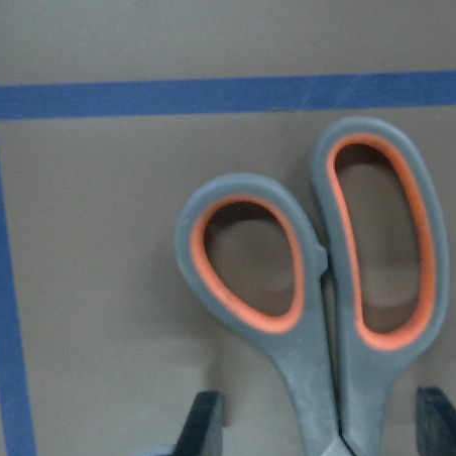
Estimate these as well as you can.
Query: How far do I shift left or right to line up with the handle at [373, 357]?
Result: 1.5 cm to the right
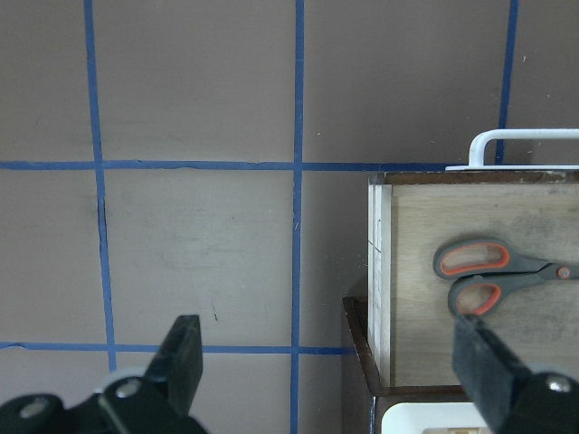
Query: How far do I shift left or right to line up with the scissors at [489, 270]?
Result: 16.1 cm to the right
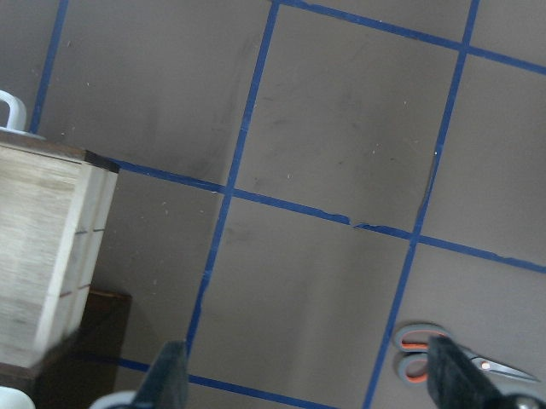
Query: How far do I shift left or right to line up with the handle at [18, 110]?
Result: 22.8 cm to the left
